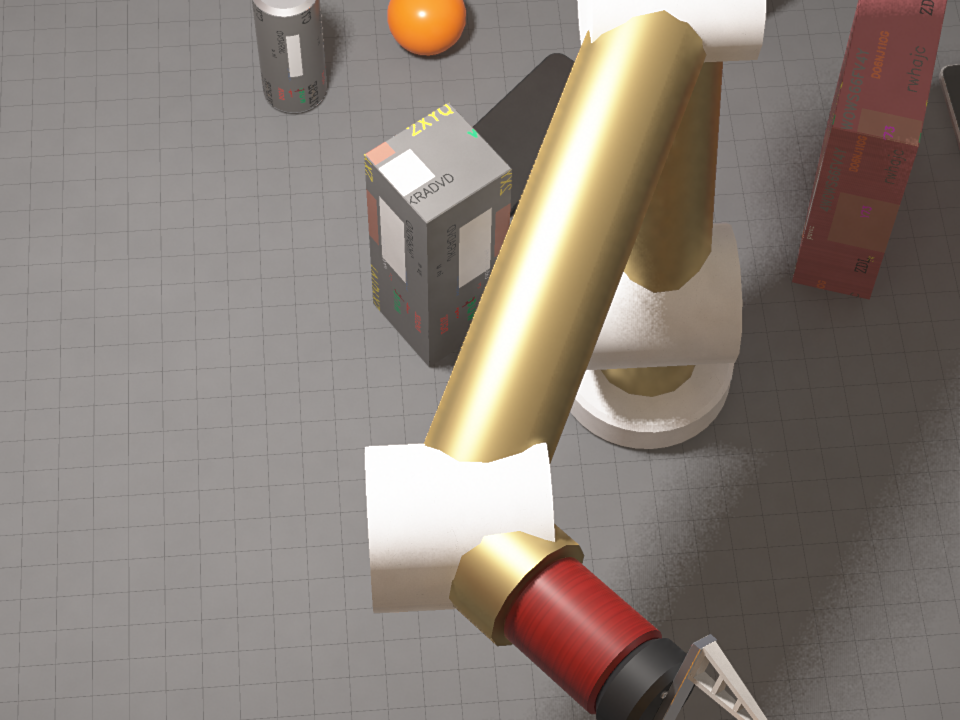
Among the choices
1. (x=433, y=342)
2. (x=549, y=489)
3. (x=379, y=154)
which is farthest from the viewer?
(x=433, y=342)

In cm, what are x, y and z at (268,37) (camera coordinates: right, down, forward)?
(-16.6, -25.3, 172.0)

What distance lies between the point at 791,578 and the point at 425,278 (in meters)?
0.35

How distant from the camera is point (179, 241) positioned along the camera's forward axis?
5.715ft

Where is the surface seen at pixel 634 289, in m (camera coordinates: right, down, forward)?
(0.108, -0.049, 1.536)

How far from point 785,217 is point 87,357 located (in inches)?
22.22

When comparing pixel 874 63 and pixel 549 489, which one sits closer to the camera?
pixel 549 489

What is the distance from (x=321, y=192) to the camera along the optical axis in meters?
1.77

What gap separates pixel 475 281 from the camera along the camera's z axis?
5.342ft

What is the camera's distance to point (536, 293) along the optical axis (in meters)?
1.34

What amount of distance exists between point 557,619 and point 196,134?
675 millimetres

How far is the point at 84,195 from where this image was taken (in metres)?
1.76

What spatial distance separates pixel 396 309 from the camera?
5.492ft

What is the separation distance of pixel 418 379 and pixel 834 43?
47.6 centimetres

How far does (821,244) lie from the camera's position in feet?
5.49

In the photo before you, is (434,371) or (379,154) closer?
(379,154)

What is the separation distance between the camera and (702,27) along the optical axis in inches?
54.90

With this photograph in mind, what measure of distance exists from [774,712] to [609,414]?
0.820ft

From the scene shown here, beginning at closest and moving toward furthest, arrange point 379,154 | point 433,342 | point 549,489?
point 549,489 → point 379,154 → point 433,342

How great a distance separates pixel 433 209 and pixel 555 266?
19.1 cm

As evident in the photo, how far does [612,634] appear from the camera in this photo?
4.158 ft

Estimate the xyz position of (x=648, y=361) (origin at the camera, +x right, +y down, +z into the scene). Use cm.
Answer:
(12.1, 0.1, 156.9)

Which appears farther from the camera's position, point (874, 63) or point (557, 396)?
point (874, 63)
